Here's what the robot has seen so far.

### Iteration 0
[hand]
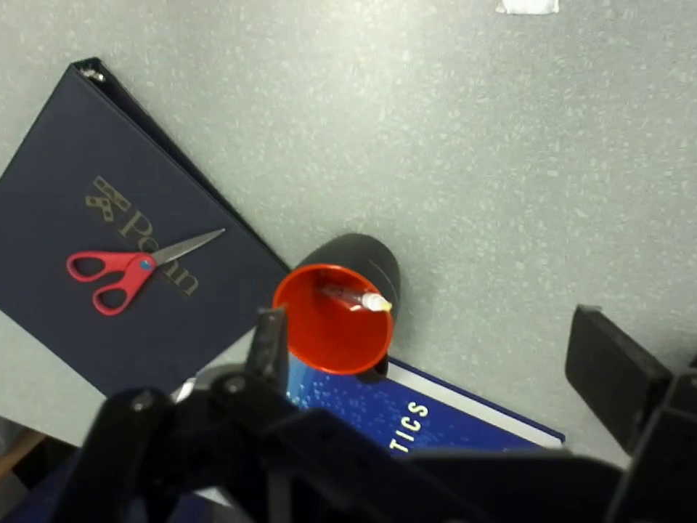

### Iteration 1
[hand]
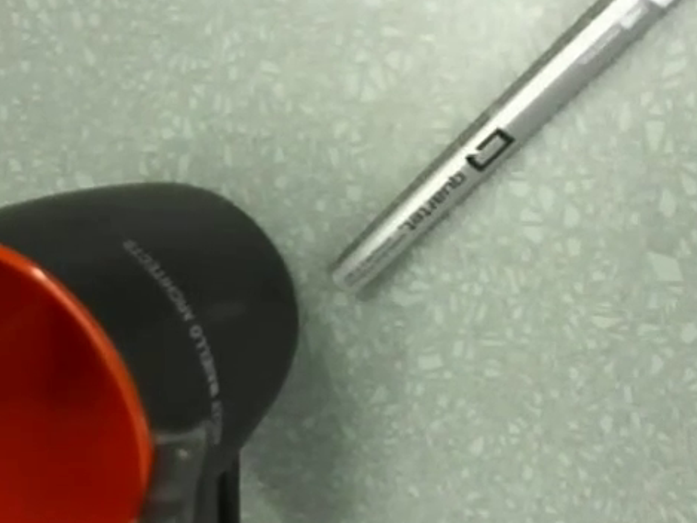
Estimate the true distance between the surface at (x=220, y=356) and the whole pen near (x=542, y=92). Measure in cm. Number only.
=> 9.2
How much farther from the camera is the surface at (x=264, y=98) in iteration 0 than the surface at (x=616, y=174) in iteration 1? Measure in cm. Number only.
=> 17.1
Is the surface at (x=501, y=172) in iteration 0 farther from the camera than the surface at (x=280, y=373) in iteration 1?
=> yes
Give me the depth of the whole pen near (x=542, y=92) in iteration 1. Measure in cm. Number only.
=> 24.8
